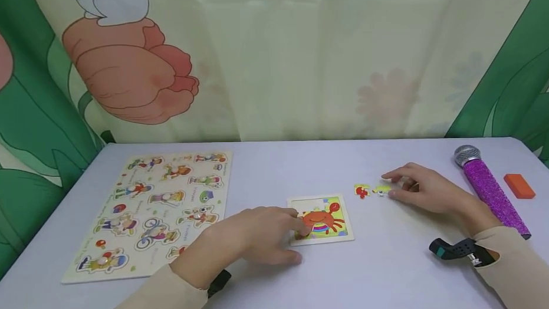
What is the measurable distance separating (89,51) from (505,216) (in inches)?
31.34

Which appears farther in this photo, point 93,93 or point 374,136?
point 374,136

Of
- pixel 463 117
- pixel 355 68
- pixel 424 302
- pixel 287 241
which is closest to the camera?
pixel 424 302

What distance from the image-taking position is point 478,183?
486mm

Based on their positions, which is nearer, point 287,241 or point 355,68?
point 287,241

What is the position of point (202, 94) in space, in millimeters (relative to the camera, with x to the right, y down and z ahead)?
(-153, -143, 631)

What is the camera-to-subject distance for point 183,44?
55.1 centimetres

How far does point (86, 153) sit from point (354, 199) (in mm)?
572

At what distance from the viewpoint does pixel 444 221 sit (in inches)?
17.76

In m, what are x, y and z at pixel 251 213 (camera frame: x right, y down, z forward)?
(-0.031, 0.091, 0.388)

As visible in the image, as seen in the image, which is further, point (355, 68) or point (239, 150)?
point (239, 150)

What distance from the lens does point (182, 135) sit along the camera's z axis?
701 millimetres

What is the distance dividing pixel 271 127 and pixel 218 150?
138mm

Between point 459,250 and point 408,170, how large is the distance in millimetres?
176

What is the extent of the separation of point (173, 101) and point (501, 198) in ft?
2.265

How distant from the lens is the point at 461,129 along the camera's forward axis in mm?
642

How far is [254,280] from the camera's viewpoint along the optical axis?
1.353ft

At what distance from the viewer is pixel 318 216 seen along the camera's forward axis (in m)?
0.489

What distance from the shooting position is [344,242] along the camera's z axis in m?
0.448

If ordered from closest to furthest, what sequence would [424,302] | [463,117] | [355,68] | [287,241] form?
[424,302]
[287,241]
[355,68]
[463,117]

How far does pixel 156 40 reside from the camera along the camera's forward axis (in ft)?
1.801

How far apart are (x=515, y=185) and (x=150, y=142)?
0.817 metres

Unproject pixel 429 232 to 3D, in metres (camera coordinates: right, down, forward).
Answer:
(0.267, 0.150, 0.440)
